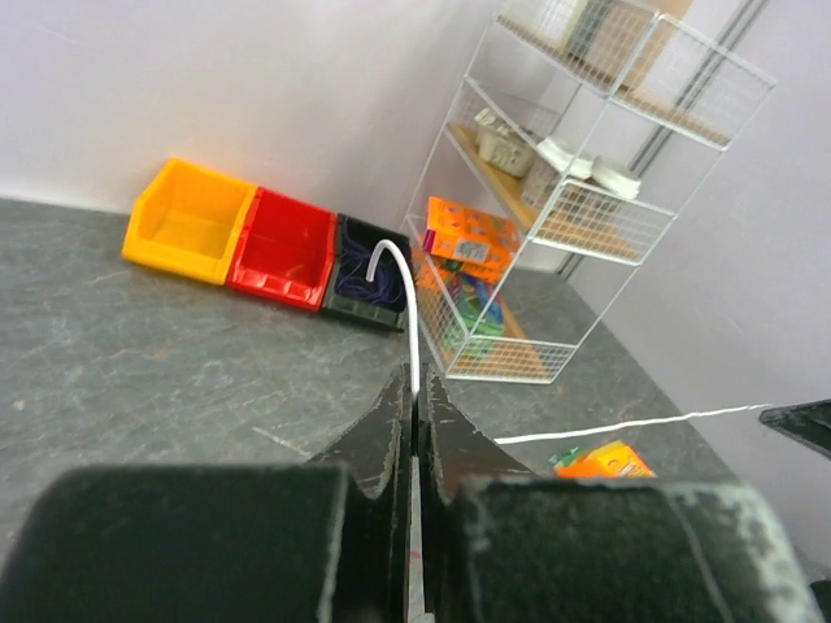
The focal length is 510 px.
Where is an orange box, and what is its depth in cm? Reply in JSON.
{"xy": [465, 234], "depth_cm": 76.8}
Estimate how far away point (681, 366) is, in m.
0.950
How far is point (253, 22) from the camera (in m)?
0.633
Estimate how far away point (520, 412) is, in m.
0.723
